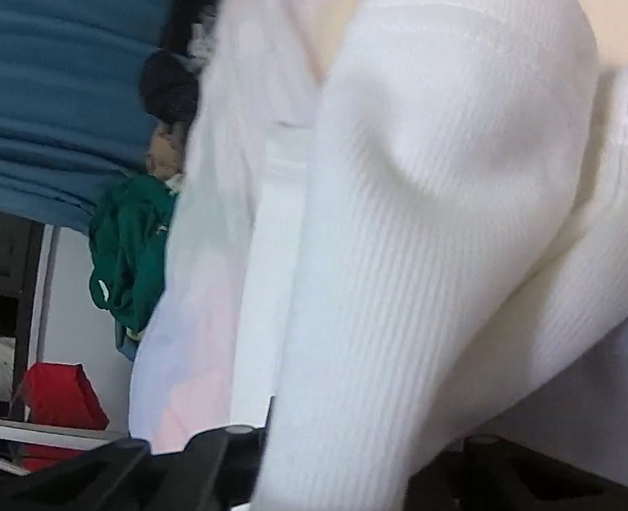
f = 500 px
what depth is the green garment at x=130, y=248 at
A. 1.39 m B. 2.44 m
A. 1.39 m
The spot at x=122, y=208 and the spot at x=220, y=153: which of them is farther from the lens?
A. the spot at x=122, y=208 B. the spot at x=220, y=153
A. the spot at x=122, y=208
Kindly provide the distance between the green garment at x=130, y=248 and the spot at x=33, y=146.
A. 0.98 m B. 0.60 m
B. 0.60 m
Seen from the camera, which is farther off, the spot at x=136, y=184 or the spot at x=189, y=104?
A. the spot at x=136, y=184 B. the spot at x=189, y=104
A. the spot at x=136, y=184
Can you measure the spot at x=220, y=153 to the spot at x=65, y=51?
A. 2.68 m B. 1.52 m
B. 1.52 m
What's the camera depth reading for the spot at x=65, y=51?
A. 0.32 m B. 1.55 m C. 3.38 m D. 0.71 m
B. 1.55 m
How far away does the spot at x=33, y=146 sit from the point where this was shot?
A. 2.20 m B. 1.53 m C. 3.17 m D. 1.06 m
B. 1.53 m
Quick one: depth of the spot at x=117, y=159?
A. 0.96 m B. 1.67 m
B. 1.67 m
